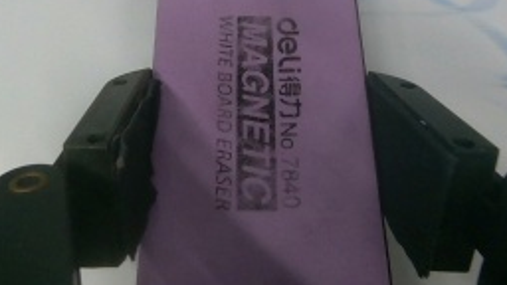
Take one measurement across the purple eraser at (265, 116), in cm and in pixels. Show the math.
Physical size ≈ 4.1 cm
Endpoints: (161, 116), (367, 116)
Apparent size = 367 − 161 = 206 px
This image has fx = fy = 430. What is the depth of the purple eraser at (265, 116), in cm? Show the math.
Depth = focal length × physical size ÷ apparent size = 430 × 4.1 ÷ 206 = 8.6 cm
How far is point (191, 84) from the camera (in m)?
0.089
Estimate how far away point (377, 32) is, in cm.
13.3
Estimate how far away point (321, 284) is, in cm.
7.5
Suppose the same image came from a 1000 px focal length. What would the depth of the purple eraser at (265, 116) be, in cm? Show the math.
Depth = focal length × physical size ÷ apparent size = 1000 × 4.1 ÷ 206 = 19.9 cm
